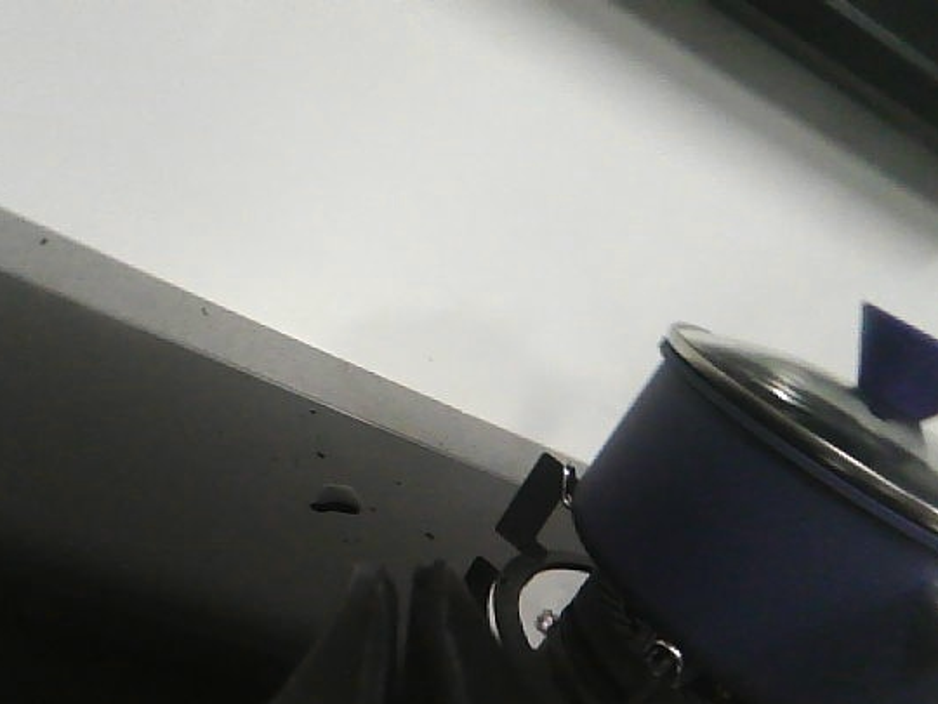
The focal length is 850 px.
**Question:** So how far away from us is the rounded blue knob in this picture?
A) 7.8 inches B) 12.4 inches
**Answer:** B

**Question:** What lateral offset separates the rounded blue knob from the gripper's fingertips?
A) 7.4 inches to the right B) 7.4 inches to the left
**Answer:** A

**Question:** The gripper needs to line up with the pot @ (766, 504); what side-to-side move does that take?
A) 4.8 inches to the left B) 4.8 inches to the right
**Answer:** B

**Question:** What's the remaining forward stroke to the pot @ (766, 504)?
A) 6.1 inches B) 0.7 inches C) 1.4 inches D) 2.9 inches
**Answer:** A

